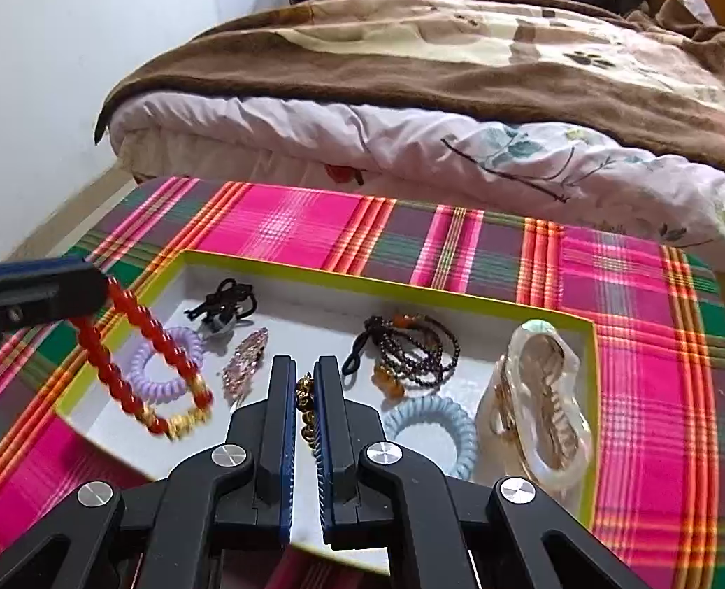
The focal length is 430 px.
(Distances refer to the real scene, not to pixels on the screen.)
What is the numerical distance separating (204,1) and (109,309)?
75.19 inches

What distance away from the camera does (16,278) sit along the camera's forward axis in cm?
10.2

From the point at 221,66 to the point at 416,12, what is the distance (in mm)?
622

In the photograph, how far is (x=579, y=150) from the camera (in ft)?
1.687

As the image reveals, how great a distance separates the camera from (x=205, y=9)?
1568 millimetres

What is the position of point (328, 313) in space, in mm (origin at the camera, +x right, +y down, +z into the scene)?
(-22, 13, 280)

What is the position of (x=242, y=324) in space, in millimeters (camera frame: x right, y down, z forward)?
(-79, 20, 280)

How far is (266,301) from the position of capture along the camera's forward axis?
290mm

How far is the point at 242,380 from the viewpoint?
24.6 cm

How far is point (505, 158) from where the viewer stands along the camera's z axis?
543 mm

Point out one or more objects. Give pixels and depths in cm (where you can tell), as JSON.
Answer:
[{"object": "pink clip", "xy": [245, 356], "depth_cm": 25.8}, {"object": "purple coil tie", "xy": [163, 377]}, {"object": "blue coil tie", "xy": [443, 433]}, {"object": "red bead bracelet", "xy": [135, 352]}, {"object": "gold chain bracelet", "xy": [305, 401]}, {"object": "dark bead bracelet", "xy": [408, 349]}]

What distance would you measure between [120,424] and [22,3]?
143.3cm

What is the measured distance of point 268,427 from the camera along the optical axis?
89 mm

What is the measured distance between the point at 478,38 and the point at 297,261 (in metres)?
0.893

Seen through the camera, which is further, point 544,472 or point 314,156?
point 314,156

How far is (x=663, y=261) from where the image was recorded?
0.976ft

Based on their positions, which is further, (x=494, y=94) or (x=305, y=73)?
(x=305, y=73)

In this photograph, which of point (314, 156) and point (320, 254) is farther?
point (314, 156)
